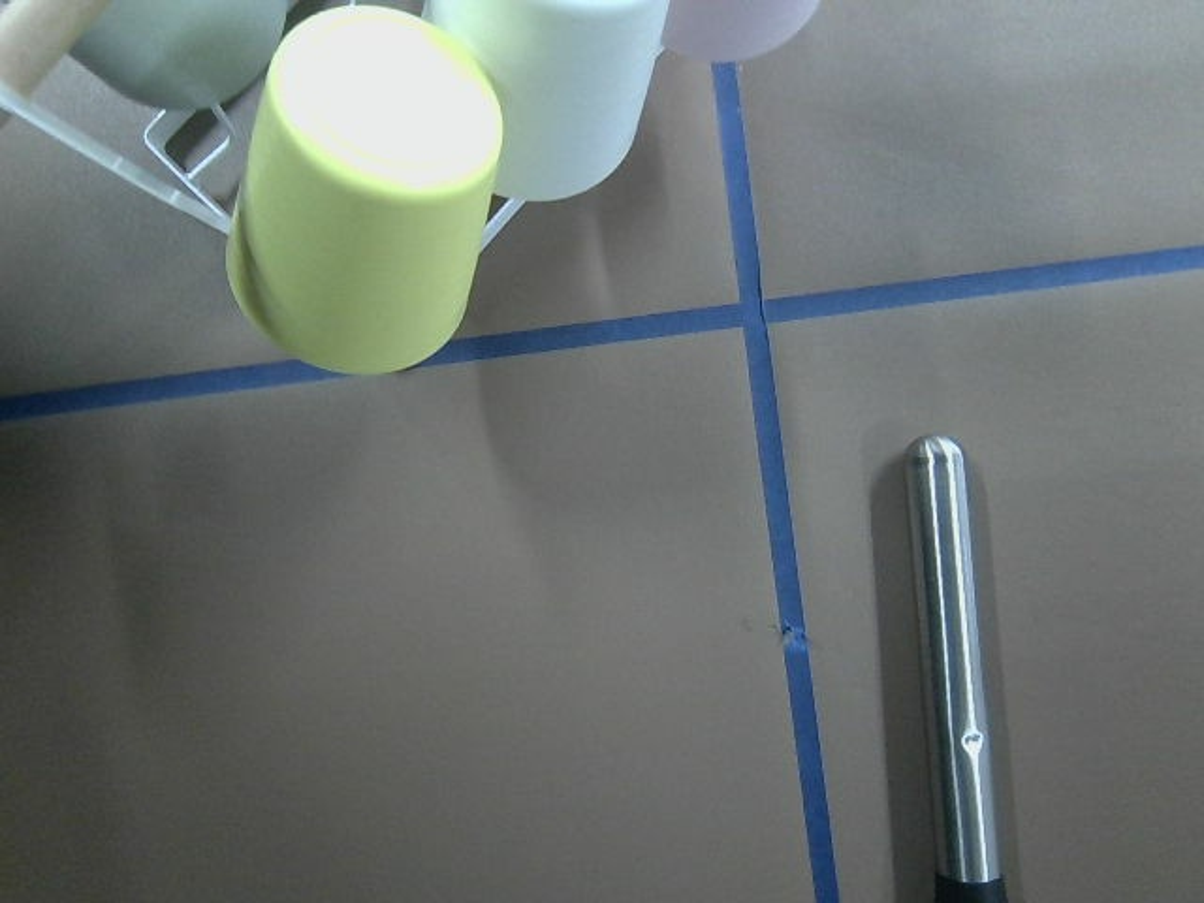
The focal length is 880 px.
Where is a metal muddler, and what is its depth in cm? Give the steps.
Pixel: (943, 554)
Opposite edges: (926, 672), (980, 668)
Span in pixels = sqrt((980 - 926)^2 + (672 - 668)^2) = 54 px
Real span ≈ 2.0 cm
Depth = focal length * real span / span in pixels = 880 * 2.0 / 54 = 32.6 cm
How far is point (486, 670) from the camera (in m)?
0.362
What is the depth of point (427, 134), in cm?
21.2
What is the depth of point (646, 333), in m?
0.361
